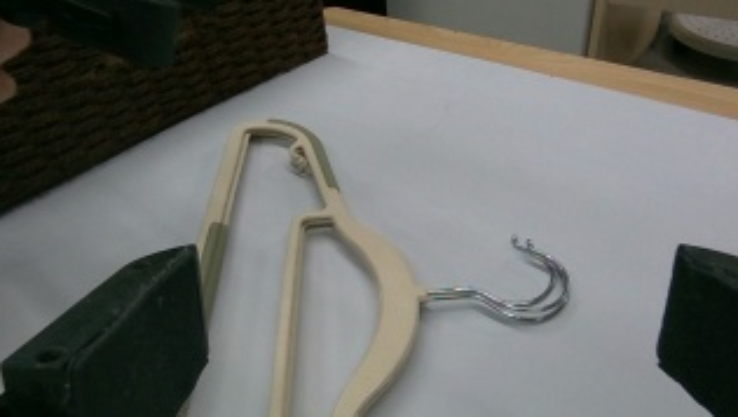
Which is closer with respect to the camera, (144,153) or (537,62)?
(144,153)

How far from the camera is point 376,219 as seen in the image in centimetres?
33.9

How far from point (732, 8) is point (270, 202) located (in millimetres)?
1354

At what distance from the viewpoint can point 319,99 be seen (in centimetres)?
48.3

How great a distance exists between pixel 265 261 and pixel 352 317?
0.247 ft

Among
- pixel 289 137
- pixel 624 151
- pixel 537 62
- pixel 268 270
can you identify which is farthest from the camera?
pixel 537 62

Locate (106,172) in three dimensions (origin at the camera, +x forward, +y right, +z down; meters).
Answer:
(0.425, -0.215, -0.029)

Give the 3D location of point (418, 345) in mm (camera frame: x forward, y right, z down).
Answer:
(257, 25, 70)

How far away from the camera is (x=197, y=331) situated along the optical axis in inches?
3.52

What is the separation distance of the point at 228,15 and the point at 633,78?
38.3 centimetres

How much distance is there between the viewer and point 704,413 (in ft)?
0.69

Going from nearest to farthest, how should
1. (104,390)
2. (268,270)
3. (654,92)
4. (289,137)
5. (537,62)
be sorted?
(104,390)
(268,270)
(289,137)
(654,92)
(537,62)

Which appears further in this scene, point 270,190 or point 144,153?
point 144,153

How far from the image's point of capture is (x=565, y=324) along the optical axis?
255 mm

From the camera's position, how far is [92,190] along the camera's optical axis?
40.6 cm

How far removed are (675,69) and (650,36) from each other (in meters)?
0.18

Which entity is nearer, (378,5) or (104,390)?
(104,390)

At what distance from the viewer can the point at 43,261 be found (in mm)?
345

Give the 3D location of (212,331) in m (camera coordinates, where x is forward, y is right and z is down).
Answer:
(0.280, -0.086, 0.068)

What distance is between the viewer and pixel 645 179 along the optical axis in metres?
0.34

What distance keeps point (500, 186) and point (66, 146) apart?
33.5 cm

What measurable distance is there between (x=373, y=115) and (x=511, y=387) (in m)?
0.28

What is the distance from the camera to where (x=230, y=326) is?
28.0 centimetres
